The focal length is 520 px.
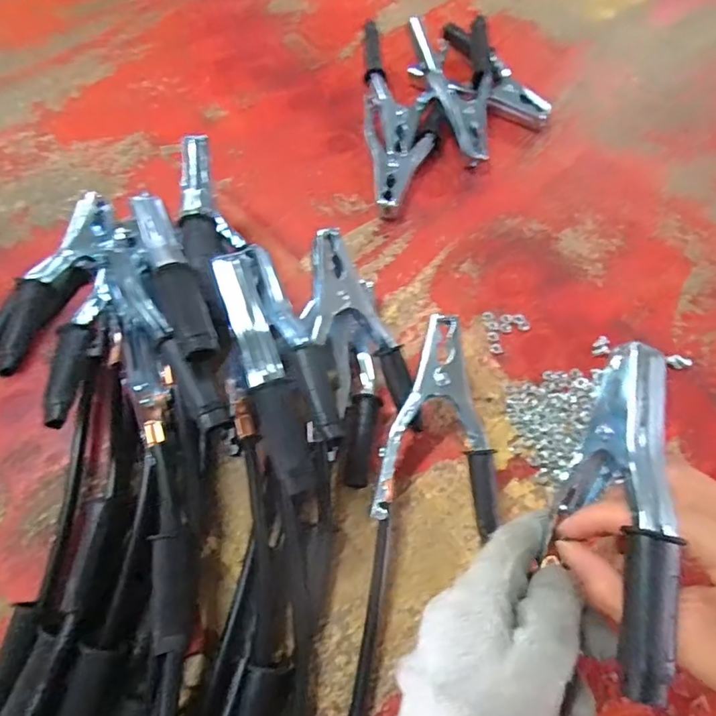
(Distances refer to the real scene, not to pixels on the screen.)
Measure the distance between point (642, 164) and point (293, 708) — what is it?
51.5 cm

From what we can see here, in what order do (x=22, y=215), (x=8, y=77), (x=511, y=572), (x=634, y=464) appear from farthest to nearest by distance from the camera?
(x=8, y=77), (x=22, y=215), (x=511, y=572), (x=634, y=464)

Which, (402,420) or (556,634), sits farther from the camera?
(402,420)

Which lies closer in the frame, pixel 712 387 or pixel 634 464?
pixel 634 464

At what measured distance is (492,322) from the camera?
0.41 meters

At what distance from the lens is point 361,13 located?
1.886 feet

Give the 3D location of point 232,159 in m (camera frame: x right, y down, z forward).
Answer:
(-0.114, -0.181, 0.476)

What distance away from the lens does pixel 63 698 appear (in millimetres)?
274

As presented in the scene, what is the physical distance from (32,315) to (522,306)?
0.34 metres

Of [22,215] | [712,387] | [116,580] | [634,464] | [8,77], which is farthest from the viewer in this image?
[8,77]

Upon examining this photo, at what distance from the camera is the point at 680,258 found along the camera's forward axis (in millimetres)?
443

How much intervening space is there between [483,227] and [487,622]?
0.32m

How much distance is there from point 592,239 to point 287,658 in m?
0.40

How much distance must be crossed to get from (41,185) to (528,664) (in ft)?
1.68

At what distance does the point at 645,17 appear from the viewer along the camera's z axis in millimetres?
592

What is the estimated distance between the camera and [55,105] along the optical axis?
506 mm

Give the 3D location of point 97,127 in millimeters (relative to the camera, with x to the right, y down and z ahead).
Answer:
(-246, -217, 494)

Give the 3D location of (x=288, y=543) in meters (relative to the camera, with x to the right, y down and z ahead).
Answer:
(-0.042, 0.112, 0.315)

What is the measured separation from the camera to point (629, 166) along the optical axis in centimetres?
48.2

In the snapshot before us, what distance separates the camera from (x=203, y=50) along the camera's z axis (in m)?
0.54

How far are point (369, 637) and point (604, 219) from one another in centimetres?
38.4

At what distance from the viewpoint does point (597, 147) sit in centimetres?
49.4

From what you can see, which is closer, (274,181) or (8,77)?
(274,181)
